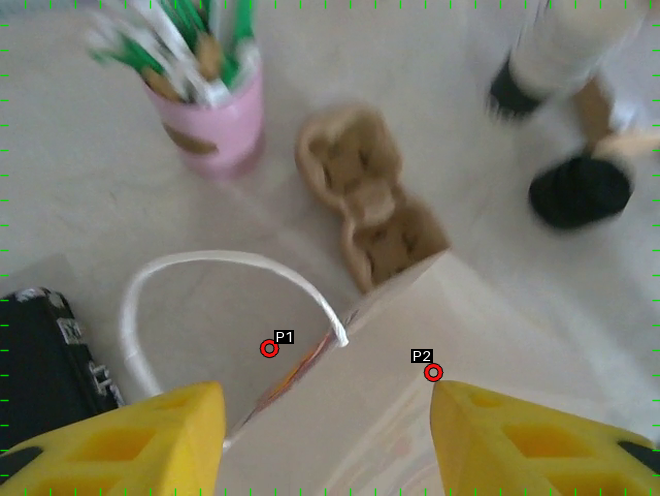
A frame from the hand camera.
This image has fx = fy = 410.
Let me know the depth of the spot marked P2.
20.3 cm.
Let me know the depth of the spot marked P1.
44.4 cm.
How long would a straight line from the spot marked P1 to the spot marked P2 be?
27.2 cm.
